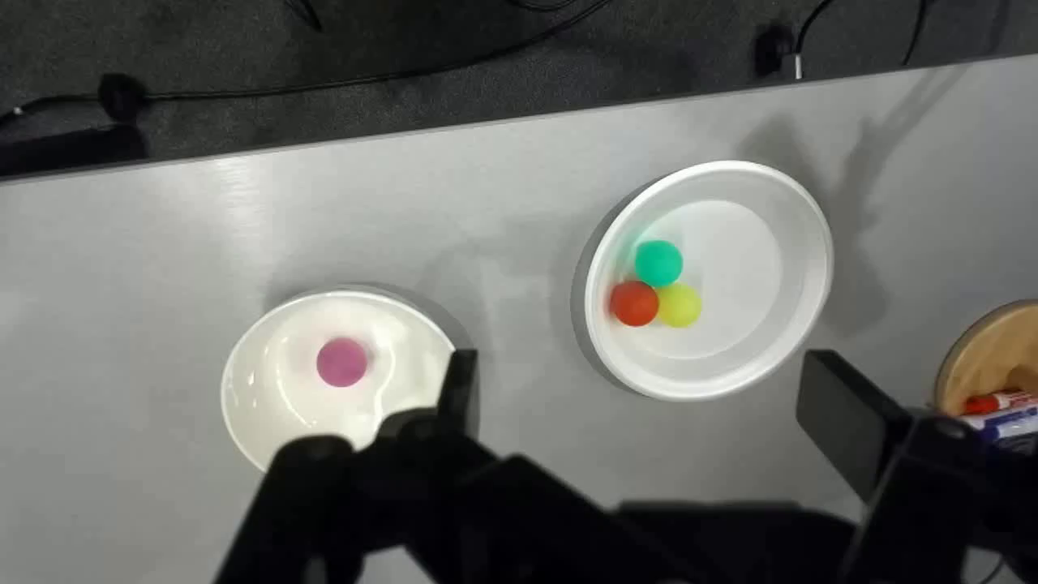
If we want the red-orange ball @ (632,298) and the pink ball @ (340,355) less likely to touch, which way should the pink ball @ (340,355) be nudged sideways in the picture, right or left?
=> left
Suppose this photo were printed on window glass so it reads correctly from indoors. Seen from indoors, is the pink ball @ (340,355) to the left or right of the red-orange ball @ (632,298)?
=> left
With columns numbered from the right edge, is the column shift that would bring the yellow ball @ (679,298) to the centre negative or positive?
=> positive
